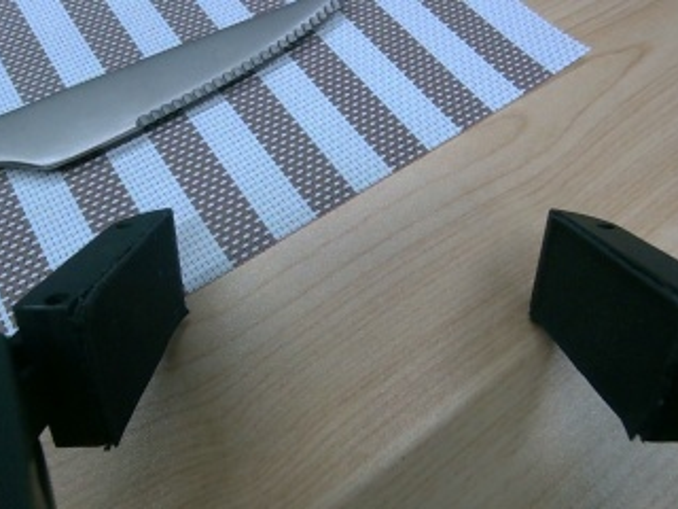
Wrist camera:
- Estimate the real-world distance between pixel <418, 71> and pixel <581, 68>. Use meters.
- 0.050 m
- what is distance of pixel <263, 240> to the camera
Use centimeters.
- 11.1 cm
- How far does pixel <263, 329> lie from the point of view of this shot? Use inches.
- 4.0 in
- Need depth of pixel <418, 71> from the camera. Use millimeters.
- 134 mm
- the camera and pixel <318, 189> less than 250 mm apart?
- yes
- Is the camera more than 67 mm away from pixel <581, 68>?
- yes
